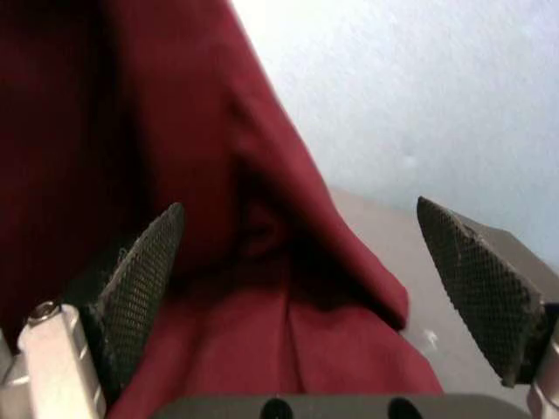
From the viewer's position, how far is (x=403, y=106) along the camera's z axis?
46.6 centimetres

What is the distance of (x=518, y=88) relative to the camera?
16.53 inches

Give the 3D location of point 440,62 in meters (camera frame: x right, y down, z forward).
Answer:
(0.255, -0.173, 0.434)

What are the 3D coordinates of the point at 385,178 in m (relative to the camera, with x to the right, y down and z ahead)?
(0.199, -0.044, 0.514)

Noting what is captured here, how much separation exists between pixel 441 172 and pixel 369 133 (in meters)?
0.134

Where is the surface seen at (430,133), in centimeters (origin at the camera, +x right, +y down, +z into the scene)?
(25.7, -9.6, 46.9)

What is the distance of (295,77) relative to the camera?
492mm

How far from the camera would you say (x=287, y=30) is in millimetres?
471

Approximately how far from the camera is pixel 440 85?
443 mm

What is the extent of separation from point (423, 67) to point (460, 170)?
14.9 centimetres

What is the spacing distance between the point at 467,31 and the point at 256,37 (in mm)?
329

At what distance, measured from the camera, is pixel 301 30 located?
0.466 m

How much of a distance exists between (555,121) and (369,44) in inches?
11.51

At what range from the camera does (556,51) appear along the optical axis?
0.396m

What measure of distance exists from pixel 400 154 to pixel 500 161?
0.155 metres

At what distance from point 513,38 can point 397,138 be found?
0.182 m

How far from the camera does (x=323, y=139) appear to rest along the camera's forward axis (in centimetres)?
51.7

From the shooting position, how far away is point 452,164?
477 mm
